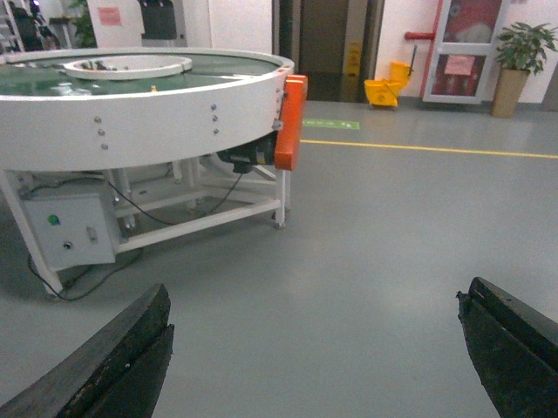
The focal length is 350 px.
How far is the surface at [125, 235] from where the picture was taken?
About 1814 millimetres
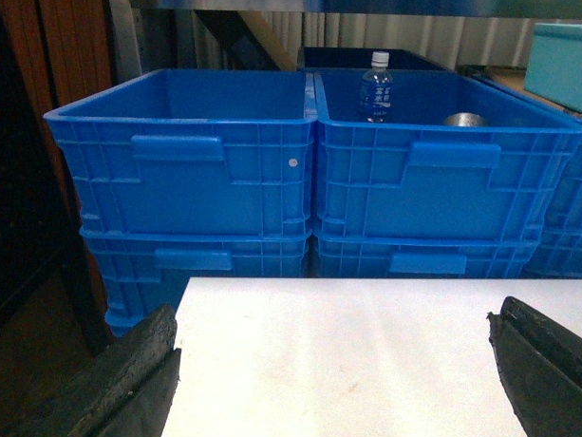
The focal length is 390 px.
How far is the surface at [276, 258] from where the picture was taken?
About 530 millimetres
